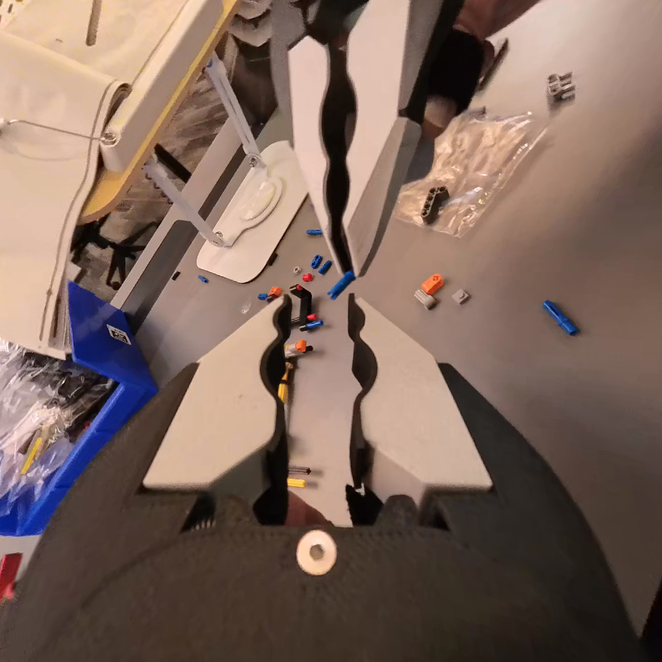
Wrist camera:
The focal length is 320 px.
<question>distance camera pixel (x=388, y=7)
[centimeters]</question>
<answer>around 11.0 cm</answer>
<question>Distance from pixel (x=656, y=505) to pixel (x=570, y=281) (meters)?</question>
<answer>around 0.118 m</answer>
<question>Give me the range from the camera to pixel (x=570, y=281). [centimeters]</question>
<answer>around 19.7 cm</answer>
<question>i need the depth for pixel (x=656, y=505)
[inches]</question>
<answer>around 5.6 in</answer>
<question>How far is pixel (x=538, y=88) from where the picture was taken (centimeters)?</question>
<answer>around 26.8 cm</answer>
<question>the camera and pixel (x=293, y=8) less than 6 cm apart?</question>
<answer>no</answer>
